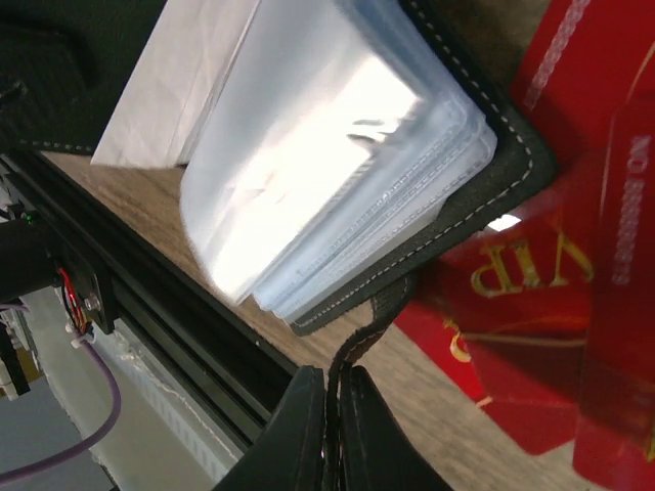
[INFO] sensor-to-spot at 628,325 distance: 8 centimeters
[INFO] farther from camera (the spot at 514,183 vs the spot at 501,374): The spot at 501,374
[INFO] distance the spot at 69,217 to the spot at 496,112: 33 centimeters
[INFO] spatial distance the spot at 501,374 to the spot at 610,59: 7 centimeters
